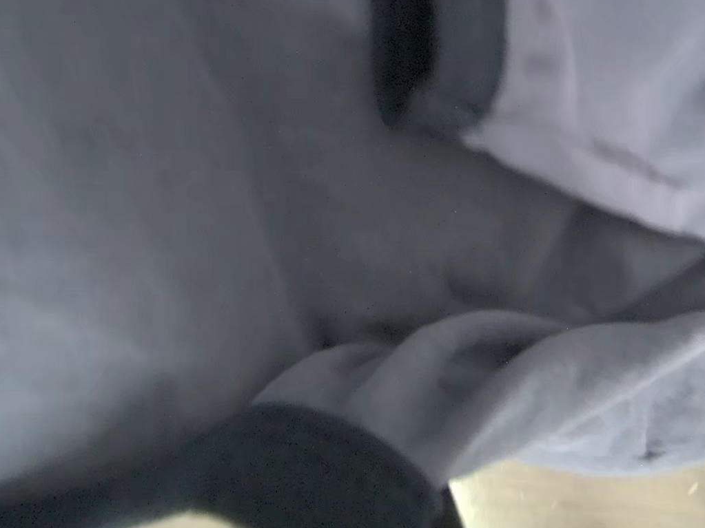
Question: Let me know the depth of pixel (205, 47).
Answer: 0.081 m

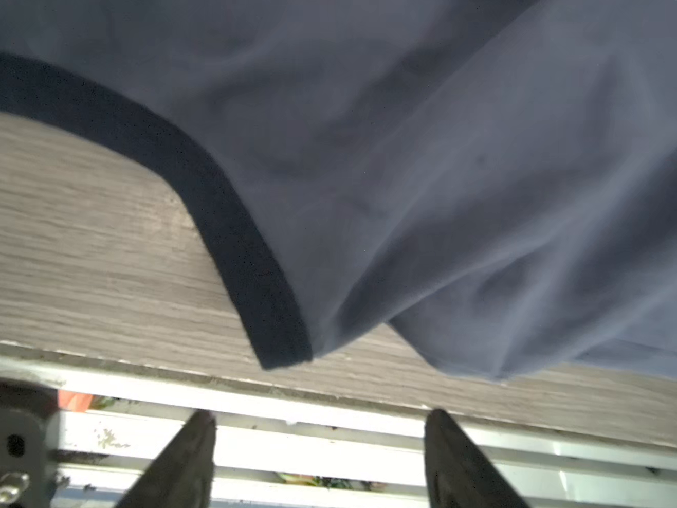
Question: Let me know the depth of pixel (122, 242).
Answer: 0.117 m

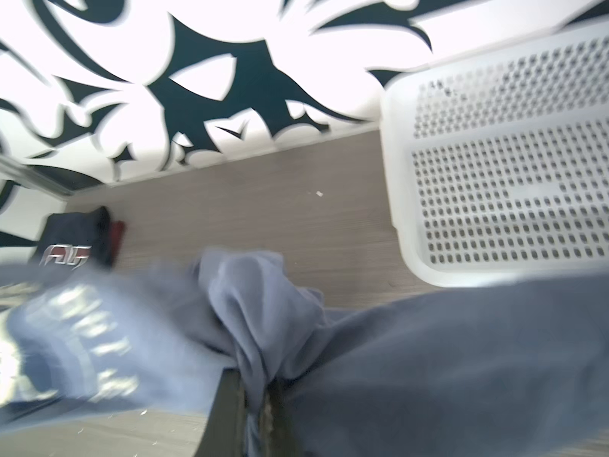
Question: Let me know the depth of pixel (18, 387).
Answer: 0.097 m

